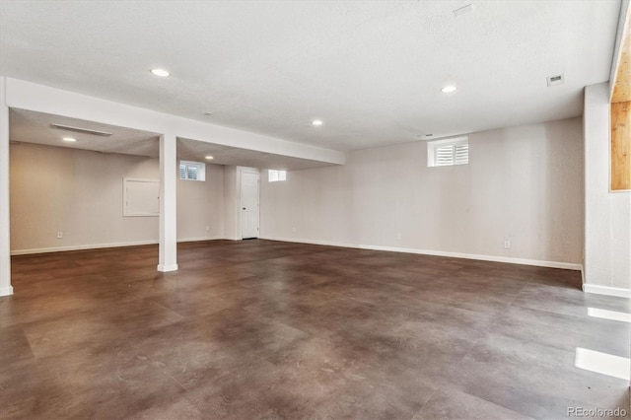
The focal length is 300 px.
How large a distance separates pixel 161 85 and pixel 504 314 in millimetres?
4780

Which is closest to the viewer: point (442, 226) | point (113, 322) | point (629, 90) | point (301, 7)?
point (301, 7)

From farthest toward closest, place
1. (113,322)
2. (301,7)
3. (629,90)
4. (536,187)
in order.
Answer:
(536,187), (629,90), (113,322), (301,7)

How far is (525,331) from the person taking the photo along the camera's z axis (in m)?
2.63

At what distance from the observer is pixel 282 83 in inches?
148

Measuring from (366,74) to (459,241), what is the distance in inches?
179

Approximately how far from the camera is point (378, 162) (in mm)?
7887

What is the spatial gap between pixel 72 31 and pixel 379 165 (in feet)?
21.3

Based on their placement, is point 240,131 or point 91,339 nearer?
point 91,339

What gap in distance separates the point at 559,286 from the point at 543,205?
1988mm

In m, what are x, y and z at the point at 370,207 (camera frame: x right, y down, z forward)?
(1.47, -0.07, 8.05)

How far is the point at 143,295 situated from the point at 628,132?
20.6ft

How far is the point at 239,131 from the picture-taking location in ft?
20.1

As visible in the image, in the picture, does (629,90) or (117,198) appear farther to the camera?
(117,198)

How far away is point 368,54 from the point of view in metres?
3.06

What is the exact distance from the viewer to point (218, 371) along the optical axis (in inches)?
78.4

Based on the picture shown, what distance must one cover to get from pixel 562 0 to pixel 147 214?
9702mm

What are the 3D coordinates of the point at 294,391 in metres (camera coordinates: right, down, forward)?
(-0.12, 1.07, 1.77)

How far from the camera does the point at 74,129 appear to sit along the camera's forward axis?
5.01 metres

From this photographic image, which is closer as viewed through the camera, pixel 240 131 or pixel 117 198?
pixel 240 131

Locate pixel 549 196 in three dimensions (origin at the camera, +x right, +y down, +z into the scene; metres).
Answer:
(4.26, -0.24, 5.46)

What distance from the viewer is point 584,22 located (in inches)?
99.8

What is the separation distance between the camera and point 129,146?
6227 millimetres
